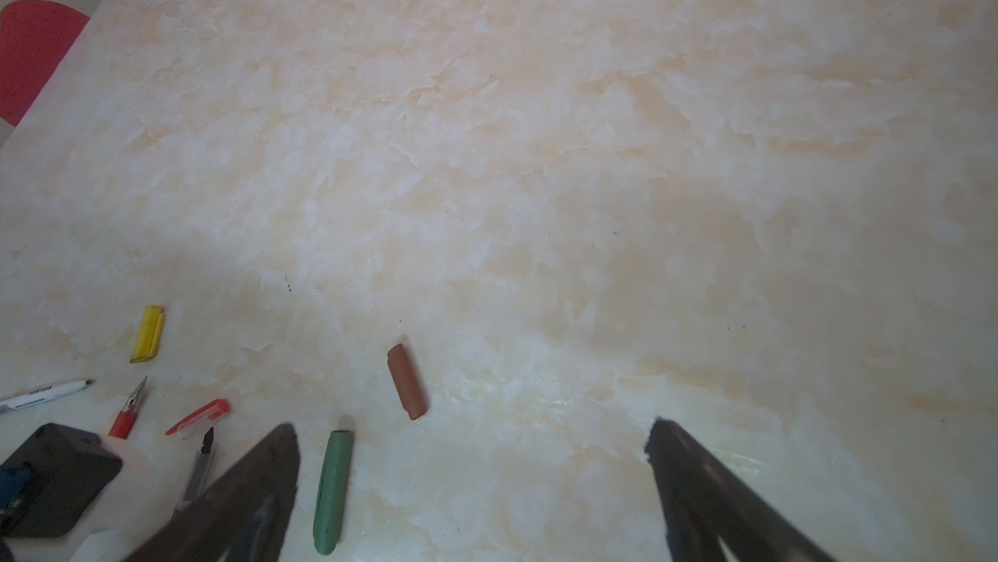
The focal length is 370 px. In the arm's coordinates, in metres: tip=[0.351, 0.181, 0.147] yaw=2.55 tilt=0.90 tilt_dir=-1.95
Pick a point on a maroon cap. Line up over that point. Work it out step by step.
Maroon cap: at (406, 380)
Where the gripper would land: (532, 426)
Offset right in the image ~ -0.077 m
Offset up in the image ~ 0.023 m
Image right, in the arm's axes = (cos(yaw), sin(yaw)) = (cos(2.55), sin(2.55)) = (-0.830, 0.558)
Image up, in the arm's axes = (-sin(yaw), cos(yaw)) = (-0.558, -0.830)
Move = offset right * image right + offset up * image up = -0.077 * (-0.830, 0.558) + 0.023 * (-0.558, -0.830) = (0.051, -0.062) m
New position = tip + move = (0.351, 0.181) + (0.051, -0.062) = (0.402, 0.119) m
Distance to move = sqrt(0.051**2 + (-0.062)**2) = 0.080 m
Lined up before the move (within 0.02 m)? 0.080 >= 0.02, so no
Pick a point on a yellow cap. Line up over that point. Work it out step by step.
Yellow cap: at (147, 334)
Where the gripper would land: (532, 426)
Offset right in the image ~ -0.305 m
Offset up in the image ~ 0.056 m
Image right, in the arm's axes = (cos(yaw), sin(yaw)) = (cos(2.55), sin(2.55)) = (-0.830, 0.558)
Image up, in the arm's axes = (-sin(yaw), cos(yaw)) = (-0.558, -0.830)
Move = offset right * image right + offset up * image up = -0.305 * (-0.830, 0.558) + 0.056 * (-0.558, -0.830) = (0.222, -0.217) m
New position = tip + move = (0.351, 0.181) + (0.222, -0.217) = (0.573, -0.036) m
Distance to move = sqrt(0.222**2 + (-0.217)**2) = 0.310 m
Lined up before the move (within 0.02 m)? 0.310 >= 0.02, so no
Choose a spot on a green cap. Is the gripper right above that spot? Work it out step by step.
Green cap: at (332, 489)
Where the gripper would land: (532, 426)
Offset right in the image ~ -0.119 m
Offset up in the image ~ -0.033 m
Image right, in the arm's axes = (cos(yaw), sin(yaw)) = (cos(2.55), sin(2.55)) = (-0.830, 0.558)
Image up, in the arm's axes = (-sin(yaw), cos(yaw)) = (-0.558, -0.830)
Move = offset right * image right + offset up * image up = -0.119 * (-0.830, 0.558) + (-0.033) * (-0.558, -0.830) = (0.117, -0.039) m
New position = tip + move = (0.351, 0.181) + (0.117, -0.039) = (0.468, 0.142) m
Distance to move = sqrt(0.117**2 + (-0.039)**2) = 0.123 m
Lined up (within 0.02 m)? 0.123 >= 0.02, so no
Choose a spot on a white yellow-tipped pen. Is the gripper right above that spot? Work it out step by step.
White yellow-tipped pen: at (28, 398)
Where the gripper would land: (532, 426)
Offset right in the image ~ -0.421 m
Offset up in the image ~ 0.011 m
Image right, in the arm's axes = (cos(yaw), sin(yaw)) = (cos(2.55), sin(2.55)) = (-0.830, 0.558)
Image up, in the arm's axes = (-sin(yaw), cos(yaw)) = (-0.558, -0.830)
Move = offset right * image right + offset up * image up = -0.421 * (-0.830, 0.558) + 0.011 * (-0.558, -0.830) = (0.343, -0.244) m
New position = tip + move = (0.351, 0.181) + (0.343, -0.244) = (0.694, -0.063) m
Distance to move = sqrt(0.343**2 + (-0.244)**2) = 0.421 m
Lined up (within 0.02 m)? 0.421 >= 0.02, so no
